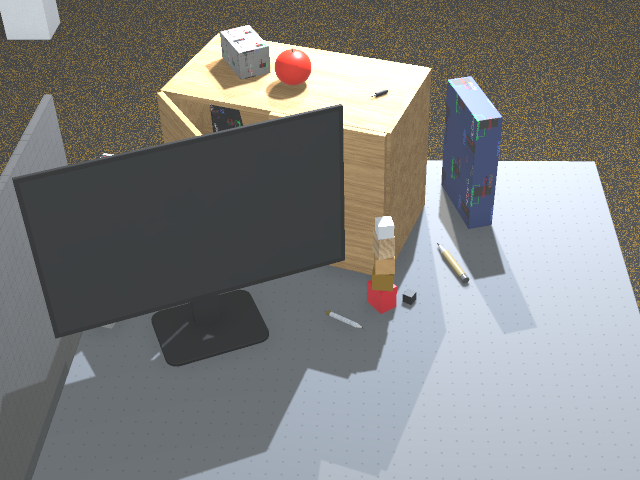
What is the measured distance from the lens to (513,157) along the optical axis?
387.1 cm

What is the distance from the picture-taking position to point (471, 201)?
7.384 ft

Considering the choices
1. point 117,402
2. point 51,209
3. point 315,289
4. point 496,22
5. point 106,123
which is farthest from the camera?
point 496,22

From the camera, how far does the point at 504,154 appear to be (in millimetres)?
3889

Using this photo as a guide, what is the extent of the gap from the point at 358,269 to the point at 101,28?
3.122m

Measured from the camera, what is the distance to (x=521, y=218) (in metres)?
2.328

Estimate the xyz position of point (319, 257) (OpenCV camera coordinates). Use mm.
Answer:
(-1, 37, 2053)

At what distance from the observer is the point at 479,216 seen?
2285mm

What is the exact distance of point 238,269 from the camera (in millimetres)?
1990

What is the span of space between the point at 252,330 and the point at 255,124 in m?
0.464

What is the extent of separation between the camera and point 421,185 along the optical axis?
7.552ft

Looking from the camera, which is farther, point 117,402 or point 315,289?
point 315,289

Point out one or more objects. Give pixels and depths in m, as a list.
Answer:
- cube (384, 227): 1.953 m
- marker (454, 265): 2.174 m

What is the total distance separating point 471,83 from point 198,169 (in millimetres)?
750

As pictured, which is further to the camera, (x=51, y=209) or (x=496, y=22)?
(x=496, y=22)

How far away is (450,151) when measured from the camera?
7.643 ft

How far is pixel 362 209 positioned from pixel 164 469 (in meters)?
0.675

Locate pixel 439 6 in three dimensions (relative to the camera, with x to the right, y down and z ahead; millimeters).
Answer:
(602, -1176, 4946)
